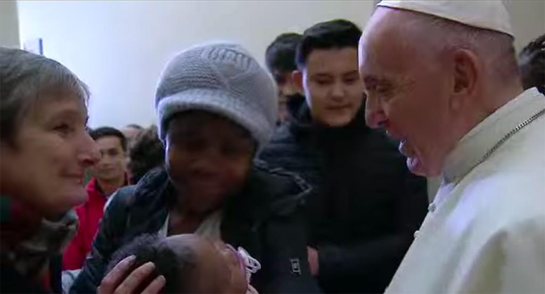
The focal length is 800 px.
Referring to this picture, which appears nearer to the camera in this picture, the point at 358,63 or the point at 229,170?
the point at 229,170

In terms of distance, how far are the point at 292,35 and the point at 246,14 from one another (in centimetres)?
110

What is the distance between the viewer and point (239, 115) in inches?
42.2

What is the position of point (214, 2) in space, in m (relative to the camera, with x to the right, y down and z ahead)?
(-0.25, -0.62, 3.45)

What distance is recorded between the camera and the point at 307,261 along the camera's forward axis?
4.12 feet

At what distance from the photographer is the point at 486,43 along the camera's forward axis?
3.87ft

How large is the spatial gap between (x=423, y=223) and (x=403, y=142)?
14 cm

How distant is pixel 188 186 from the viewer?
43.3 inches

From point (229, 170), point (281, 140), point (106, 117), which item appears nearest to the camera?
point (229, 170)

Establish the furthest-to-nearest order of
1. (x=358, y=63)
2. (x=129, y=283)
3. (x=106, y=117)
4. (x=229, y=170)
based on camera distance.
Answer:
(x=106, y=117), (x=358, y=63), (x=229, y=170), (x=129, y=283)

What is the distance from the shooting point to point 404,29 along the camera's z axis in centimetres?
118

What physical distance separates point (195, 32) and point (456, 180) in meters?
2.34

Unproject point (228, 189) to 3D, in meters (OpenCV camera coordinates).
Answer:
(-0.06, 0.06, 1.09)

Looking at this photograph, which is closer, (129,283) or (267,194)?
(129,283)

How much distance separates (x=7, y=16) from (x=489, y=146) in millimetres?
790

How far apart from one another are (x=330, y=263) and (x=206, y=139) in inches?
22.0

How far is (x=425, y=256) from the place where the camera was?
120 cm

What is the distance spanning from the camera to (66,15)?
2570mm

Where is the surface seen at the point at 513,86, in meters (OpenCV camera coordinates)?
(0.36, -0.09, 1.20)

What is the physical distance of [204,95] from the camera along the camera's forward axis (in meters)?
1.08

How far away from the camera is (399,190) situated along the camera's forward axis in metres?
1.64

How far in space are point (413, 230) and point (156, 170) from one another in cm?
64

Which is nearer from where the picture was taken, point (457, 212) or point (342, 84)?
point (457, 212)
